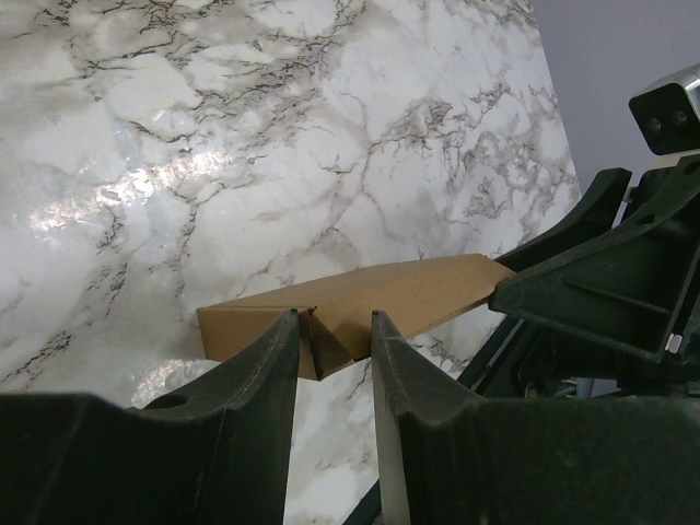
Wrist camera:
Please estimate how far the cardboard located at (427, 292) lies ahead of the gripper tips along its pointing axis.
approximately 0.029 meters

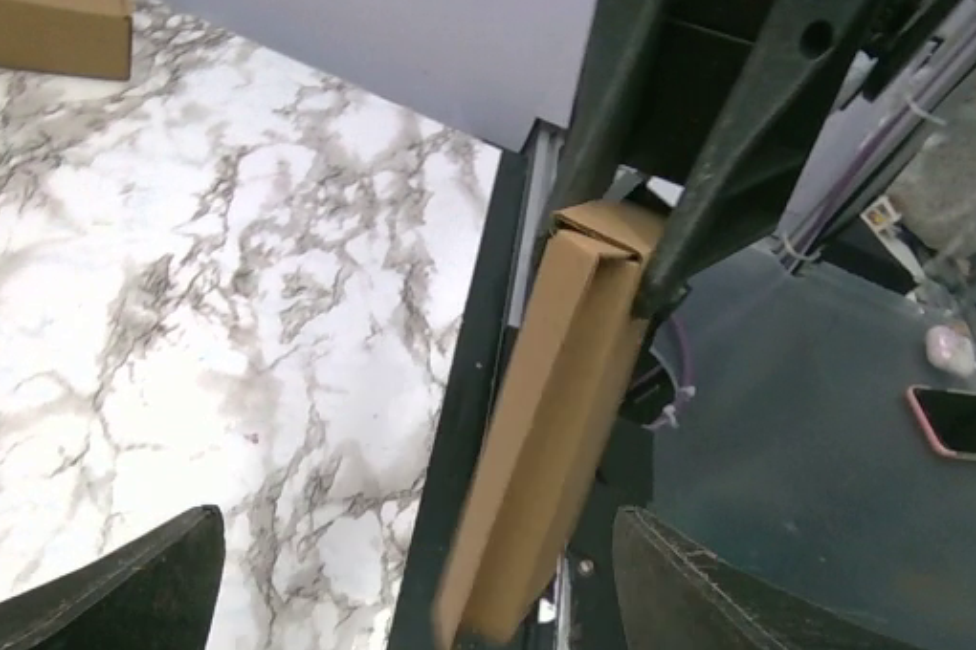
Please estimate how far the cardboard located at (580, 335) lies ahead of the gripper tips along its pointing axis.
approximately 0.065 meters

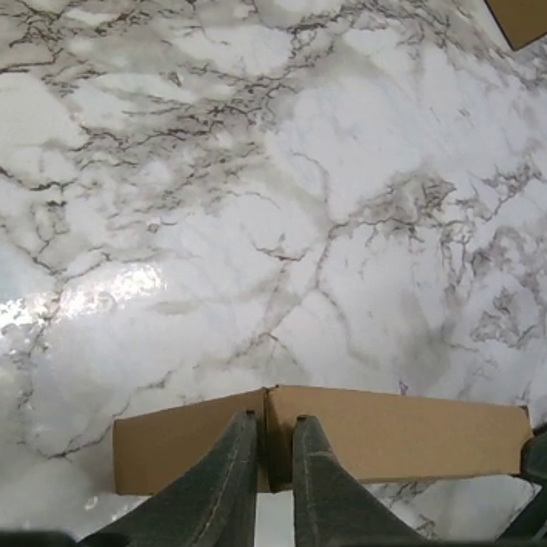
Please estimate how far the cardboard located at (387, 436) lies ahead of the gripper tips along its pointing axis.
approximately 0.012 meters

